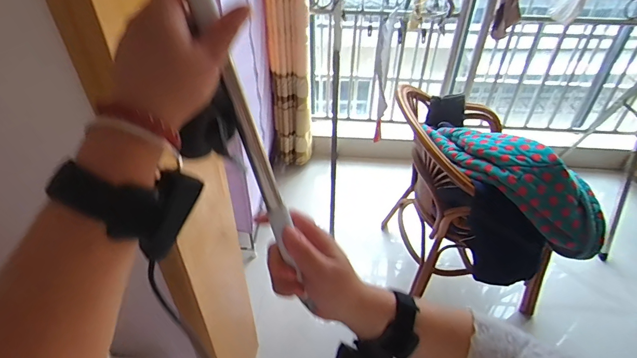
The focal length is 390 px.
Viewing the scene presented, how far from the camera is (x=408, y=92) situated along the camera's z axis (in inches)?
64.03

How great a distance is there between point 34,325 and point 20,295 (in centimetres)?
1.8

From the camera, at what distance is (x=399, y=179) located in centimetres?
235.2

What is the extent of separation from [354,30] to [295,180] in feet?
3.434

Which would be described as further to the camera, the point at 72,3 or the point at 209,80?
the point at 72,3

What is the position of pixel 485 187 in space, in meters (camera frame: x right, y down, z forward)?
(0.494, 0.024, 1.150)

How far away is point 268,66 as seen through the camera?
2081 millimetres

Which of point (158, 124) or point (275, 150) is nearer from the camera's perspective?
point (158, 124)

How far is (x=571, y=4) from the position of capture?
1985mm

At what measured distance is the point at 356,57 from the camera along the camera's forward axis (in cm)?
255.2

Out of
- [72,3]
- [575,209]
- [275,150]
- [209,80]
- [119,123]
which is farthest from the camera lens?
[275,150]

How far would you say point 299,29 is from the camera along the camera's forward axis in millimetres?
1956

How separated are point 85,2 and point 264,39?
1.657 meters

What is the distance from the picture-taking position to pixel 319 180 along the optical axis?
2794mm

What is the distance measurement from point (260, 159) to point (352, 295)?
155 mm

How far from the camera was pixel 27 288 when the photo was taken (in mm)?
218

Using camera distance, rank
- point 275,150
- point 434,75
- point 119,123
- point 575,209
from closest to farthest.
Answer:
point 119,123 < point 575,209 < point 275,150 < point 434,75

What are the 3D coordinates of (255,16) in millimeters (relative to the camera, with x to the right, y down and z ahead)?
(-280, -727, 1736)

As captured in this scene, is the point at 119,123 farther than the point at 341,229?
No

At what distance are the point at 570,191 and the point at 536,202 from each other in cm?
11.4

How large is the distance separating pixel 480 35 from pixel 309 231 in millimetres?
2583

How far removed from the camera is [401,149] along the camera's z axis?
251.1 centimetres

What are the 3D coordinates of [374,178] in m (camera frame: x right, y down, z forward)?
(0.348, -0.005, 2.414)
